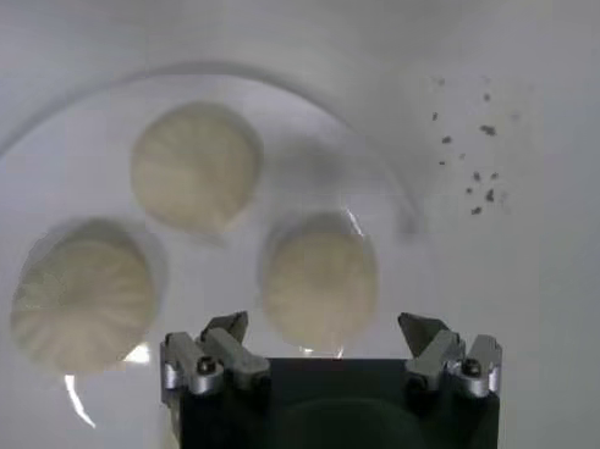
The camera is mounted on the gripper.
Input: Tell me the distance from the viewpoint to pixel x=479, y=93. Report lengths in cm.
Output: 34.6 cm
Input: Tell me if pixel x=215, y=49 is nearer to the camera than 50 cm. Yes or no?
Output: yes
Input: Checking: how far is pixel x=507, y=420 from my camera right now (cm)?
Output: 33.0 cm
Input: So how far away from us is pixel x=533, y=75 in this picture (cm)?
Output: 35.8 cm
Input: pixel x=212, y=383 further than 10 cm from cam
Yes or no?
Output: yes
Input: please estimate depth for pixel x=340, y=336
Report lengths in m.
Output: 0.302 m
